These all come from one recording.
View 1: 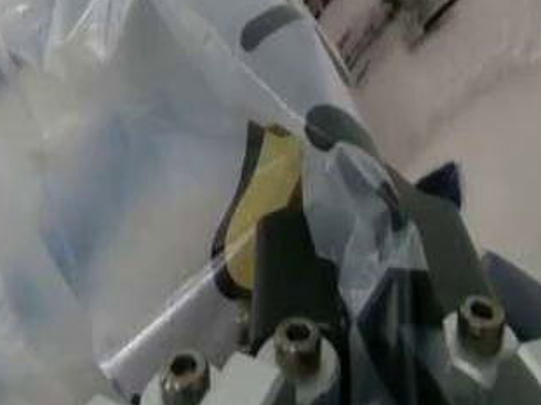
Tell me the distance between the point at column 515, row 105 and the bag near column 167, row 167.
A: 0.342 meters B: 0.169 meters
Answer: A
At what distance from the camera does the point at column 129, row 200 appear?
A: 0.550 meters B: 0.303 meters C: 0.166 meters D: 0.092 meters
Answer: C
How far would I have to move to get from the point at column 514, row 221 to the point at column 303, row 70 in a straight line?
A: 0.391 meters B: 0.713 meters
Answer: A
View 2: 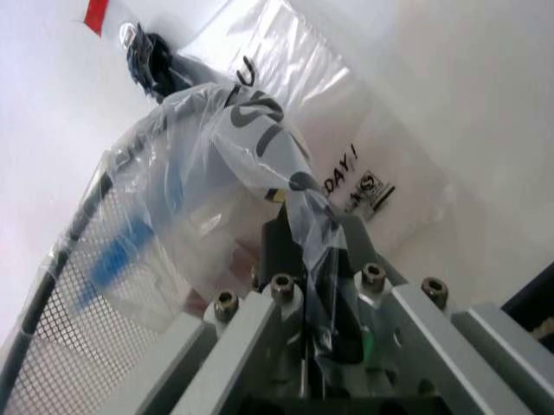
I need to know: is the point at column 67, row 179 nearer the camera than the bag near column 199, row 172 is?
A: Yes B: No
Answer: B
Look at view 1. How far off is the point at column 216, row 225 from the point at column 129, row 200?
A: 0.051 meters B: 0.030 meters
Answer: B
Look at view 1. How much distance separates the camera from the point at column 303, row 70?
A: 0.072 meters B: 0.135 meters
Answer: B
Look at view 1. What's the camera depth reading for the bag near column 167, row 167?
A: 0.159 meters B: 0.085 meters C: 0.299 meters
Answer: A
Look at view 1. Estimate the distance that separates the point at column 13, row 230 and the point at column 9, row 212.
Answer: 0.004 meters
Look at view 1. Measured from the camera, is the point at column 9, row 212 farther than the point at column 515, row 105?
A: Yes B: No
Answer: B
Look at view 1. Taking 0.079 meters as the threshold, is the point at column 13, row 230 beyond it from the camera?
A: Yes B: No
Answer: A
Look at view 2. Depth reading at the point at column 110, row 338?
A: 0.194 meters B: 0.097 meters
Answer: A
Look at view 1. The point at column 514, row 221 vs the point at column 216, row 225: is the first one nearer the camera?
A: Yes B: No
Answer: B
